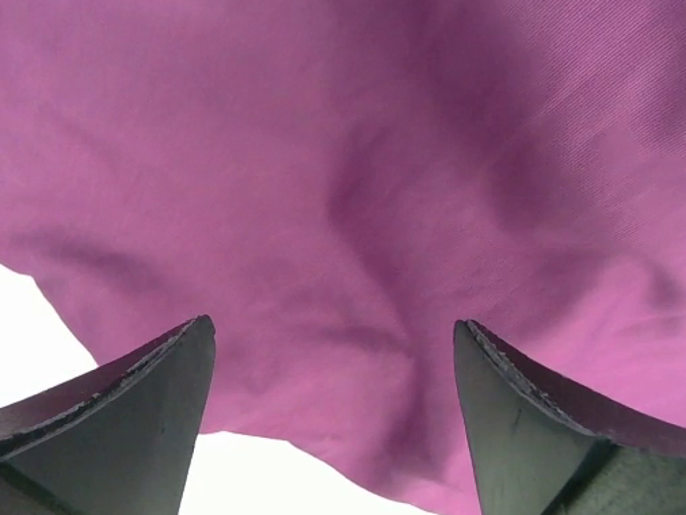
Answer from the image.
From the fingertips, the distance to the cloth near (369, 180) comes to 8 cm.
